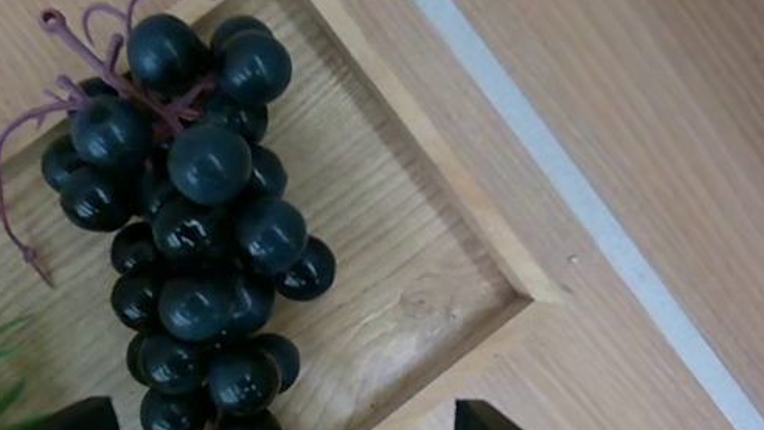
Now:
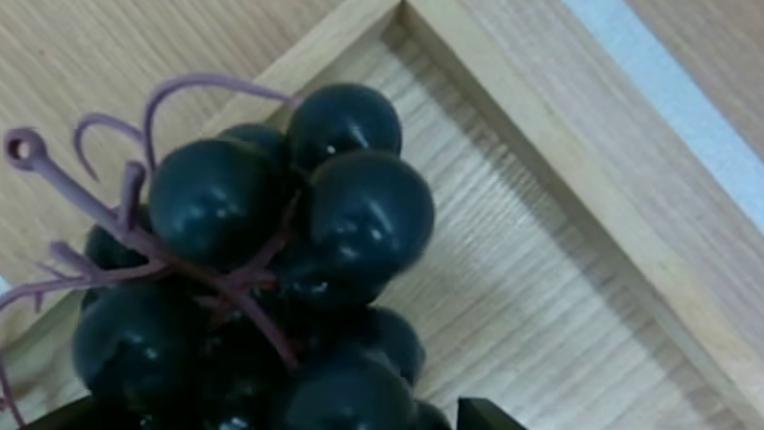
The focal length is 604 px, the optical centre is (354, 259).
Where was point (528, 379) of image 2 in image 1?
[355, 225]
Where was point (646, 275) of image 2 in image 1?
[426, 150]
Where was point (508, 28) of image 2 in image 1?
out of view
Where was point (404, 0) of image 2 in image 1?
out of view
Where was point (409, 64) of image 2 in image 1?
[284, 7]
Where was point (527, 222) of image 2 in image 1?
[358, 119]
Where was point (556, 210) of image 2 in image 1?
[378, 112]
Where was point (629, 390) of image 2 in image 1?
[423, 237]
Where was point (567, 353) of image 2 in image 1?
[382, 209]
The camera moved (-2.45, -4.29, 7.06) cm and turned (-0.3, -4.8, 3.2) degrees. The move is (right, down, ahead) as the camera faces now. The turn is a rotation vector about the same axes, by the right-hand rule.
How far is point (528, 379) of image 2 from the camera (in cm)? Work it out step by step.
Match in image 1: (355, 225)
Lens distortion: small
With the camera's turn undone = (355, 225) rotated by (0.3, 4.8, -3.2) degrees = (404, 220)
Shift in y = 220 - 379 = -159 px
Pixels from centre = 220 - 259 = -39 px
Depth = (focal length * move down - pixels from centre * move ahead) / shift = (604 * (-4.29) - (-39) * 7.06) / (-159) = (-2591.16 - (-275.34)) / (-159) = -2315.82 / (-159) = 14.6 cm
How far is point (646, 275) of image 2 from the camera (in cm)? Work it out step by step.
Match in image 1: (426, 150)
Lens distortion: small
With the camera's turn undone = (426, 150) rotated by (0.3, 4.8, -3.2) degrees = (472, 140)
Shift in x = 472 - 646 = -174 px
Pixels from centre = 472 - 354 = 118 px
Depth = (focal length * move right - pixels from centre * move ahead) / shift = (604 * (-2.45) - 118 * 7.06) / (-174) = (-1479.8 - 833.08) / (-174) = -2312.88 / (-174) = 13.3 cm
